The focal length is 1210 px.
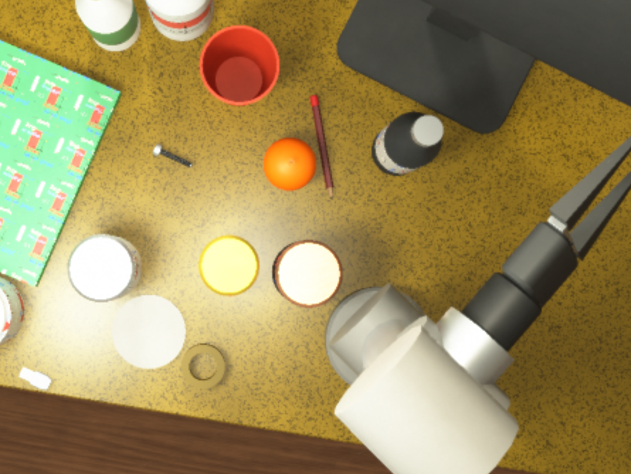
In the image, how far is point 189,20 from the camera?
1308mm

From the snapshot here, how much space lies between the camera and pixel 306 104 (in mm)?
1430

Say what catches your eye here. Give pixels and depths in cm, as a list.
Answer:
- cup (238, 65): 142.1 cm
- bottle (107, 10): 124.5 cm
- can (306, 273): 131.6 cm

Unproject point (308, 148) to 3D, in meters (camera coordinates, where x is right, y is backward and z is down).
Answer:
(-0.008, -1.385, -0.102)

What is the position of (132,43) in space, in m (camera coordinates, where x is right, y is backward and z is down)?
(-0.216, -1.410, -0.229)

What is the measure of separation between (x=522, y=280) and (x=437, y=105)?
0.443m

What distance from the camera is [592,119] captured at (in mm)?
1453

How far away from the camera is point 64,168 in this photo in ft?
4.546

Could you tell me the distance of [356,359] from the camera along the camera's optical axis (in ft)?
4.079

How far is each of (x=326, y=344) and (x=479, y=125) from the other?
0.315 meters

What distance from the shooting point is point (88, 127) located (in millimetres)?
1388

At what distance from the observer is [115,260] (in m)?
1.302

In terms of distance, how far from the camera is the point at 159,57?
1.418 m

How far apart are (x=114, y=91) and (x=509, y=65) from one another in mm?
468
